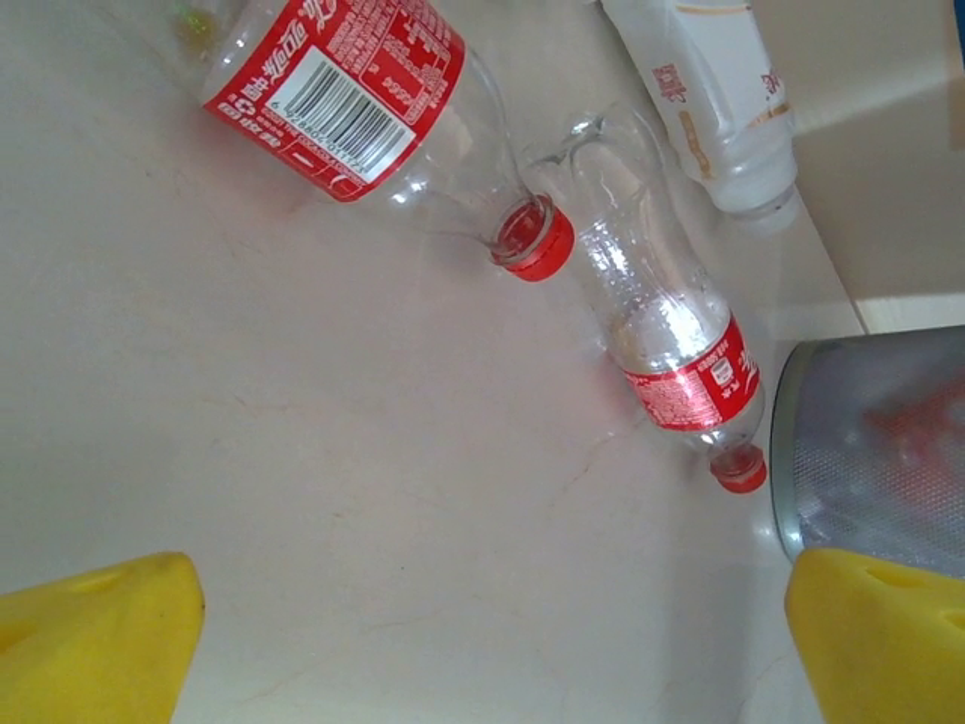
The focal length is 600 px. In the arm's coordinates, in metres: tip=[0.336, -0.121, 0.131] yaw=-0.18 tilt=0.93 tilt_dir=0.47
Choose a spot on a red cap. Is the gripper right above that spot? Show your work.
Red cap: at (739, 471)
Where the gripper would land: (204, 500)
Offset right in the picture ≈ 0.292 m
Offset up in the picture ≈ -0.016 m (measured parallel to the ground, though from here the point appears above the landing spot)
Picture right, in the arm's axes = (cos(yaw), sin(yaw)) = (cos(-0.18), sin(-0.18)) = (0.984, -0.179)
Picture up, in the arm's axes = (-sin(yaw), cos(yaw)) = (0.179, 0.984)
Move = offset right × picture right + offset up × picture up = 0.292 × (0.984, -0.179) + (-0.016) × (0.179, 0.984) = (0.284, -0.068) m
New position = tip + move = (0.336, -0.121) + (0.284, -0.068) = (0.620, -0.189) m
Length of the move = √(0.284² + (-0.068)²) = 0.292 m
Lined up (within 0.02 m)? 0.292 ≥ 0.02, so no
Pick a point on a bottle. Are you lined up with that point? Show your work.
Bottle: at (674, 340)
Where the gripper would land: (204, 500)
Offset right in the picture ≈ 0.192 m
Offset up in the picture ≈ 0.055 m
Picture right, in the arm's axes = (cos(yaw), sin(yaw)) = (cos(-0.18), sin(-0.18)) = (0.984, -0.179)
Picture up, in the arm's axes = (-sin(yaw), cos(yaw)) = (0.179, 0.984)
Move = offset right × picture right + offset up × picture up = 0.192 × (0.984, -0.179) + 0.055 × (0.179, 0.984) = (0.199, 0.020) m
New position = tip + move = (0.336, -0.121) + (0.199, 0.020) = (0.535, -0.101) m
Length of the move = √(0.199² + 0.020²) = 0.200 m
Lined up (within 0.02 m)? 0.200 ≥ 0.02, so no
